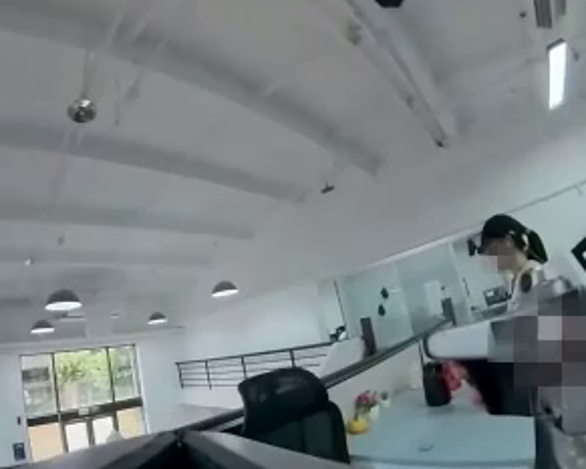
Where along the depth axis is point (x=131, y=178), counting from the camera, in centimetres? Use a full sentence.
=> The z-distance from the camera to point (x=131, y=178) is 382 cm.
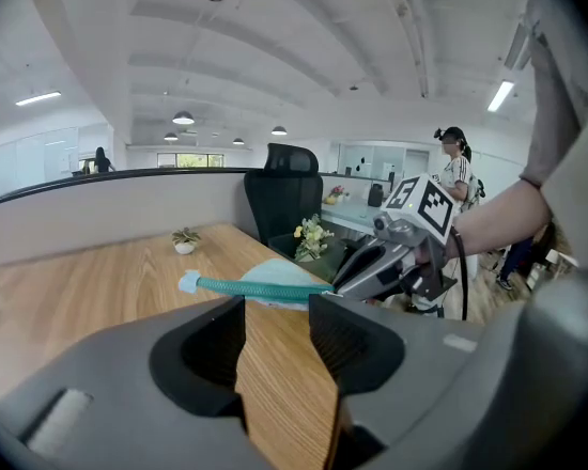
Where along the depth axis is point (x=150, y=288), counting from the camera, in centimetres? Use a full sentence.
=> The z-distance from the camera to point (x=150, y=288) is 29 cm.
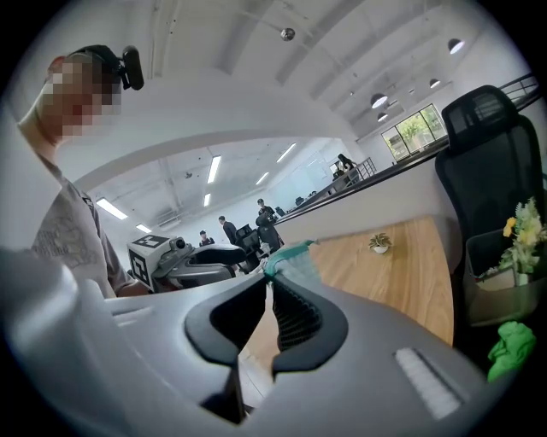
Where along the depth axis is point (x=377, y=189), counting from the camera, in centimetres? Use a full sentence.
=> The z-distance from the camera to point (x=377, y=189) is 56 cm.
